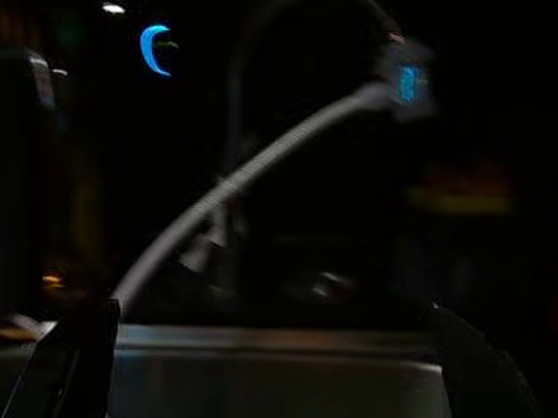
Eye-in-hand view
[INFO] nearest pick (point (460, 416), point (246, 362)): Point (460, 416).
[INFO] point (22, 340) depth from viewpoint: 0.45 m.
[INFO] estimated 3D distance, point (100, 178) to point (22, 340): 0.16 m.
